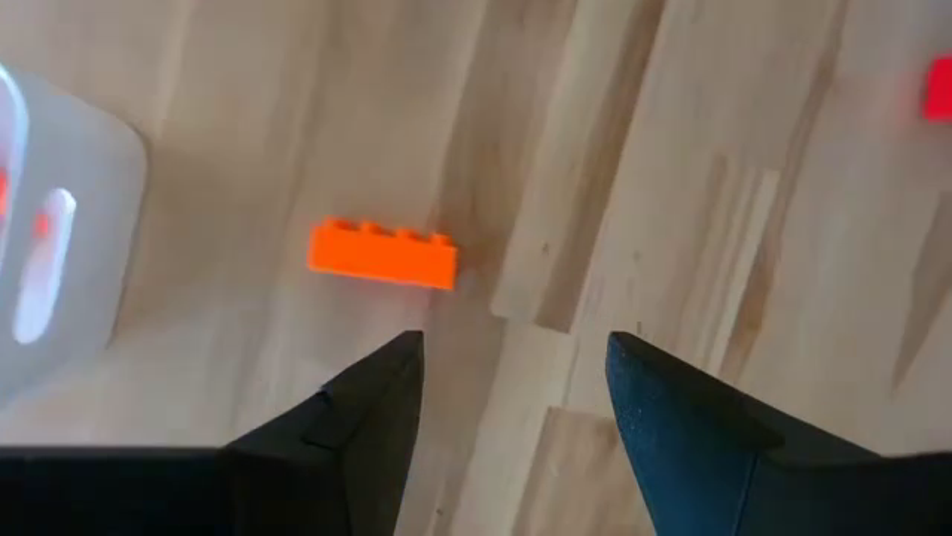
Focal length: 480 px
required jaw opening for the small orange block at [402, 258] (cm):
2.0
the small orange block at [402, 258] longest dimension (cm):
6.4
